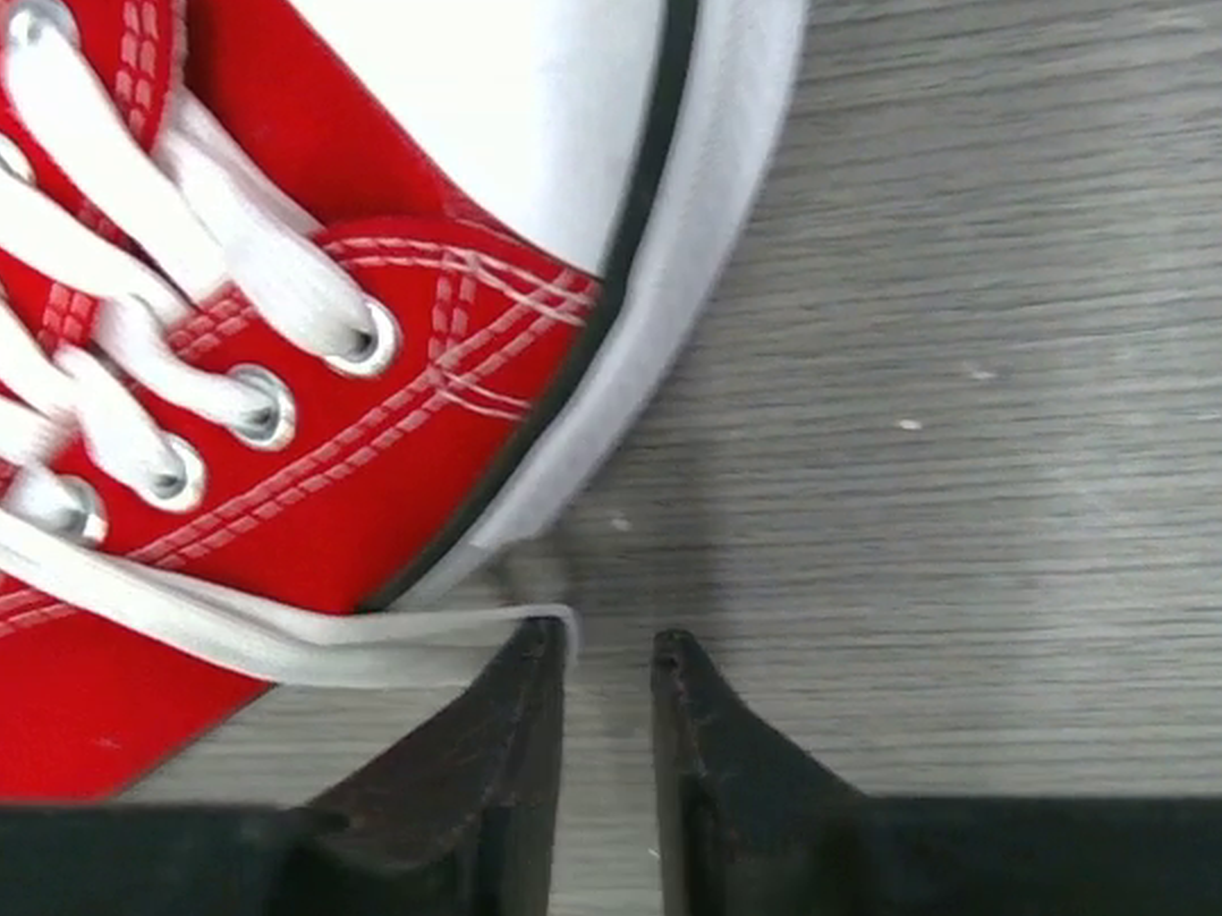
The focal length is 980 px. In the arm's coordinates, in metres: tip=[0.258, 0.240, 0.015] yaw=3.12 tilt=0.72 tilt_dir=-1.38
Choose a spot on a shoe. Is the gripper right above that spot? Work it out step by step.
Shoe: pixel (184, 289)
Where the gripper would land: (611, 644)
Gap right in the picture ~ -0.041 m
Gap up in the picture ~ 0.052 m
Picture right, in the arm's axes = (cos(yaw), sin(yaw)) = (cos(3.12), sin(3.12)) = (-1.000, 0.022)
Picture up, in the arm's axes = (-sin(yaw), cos(yaw)) = (-0.022, -1.000)
Move = gap right * picture right + gap up * picture up = -0.041 * (-1.000, 0.022) + 0.052 * (-0.022, -1.000) = (0.040, -0.053) m
Target = tip + move = (0.258, 0.240) + (0.040, -0.053) = (0.298, 0.187) m
Length of the move = sqrt(0.040**2 + (-0.053)**2) = 0.066 m
Lined up (within 0.02 m)? 0.066 >= 0.02, so no
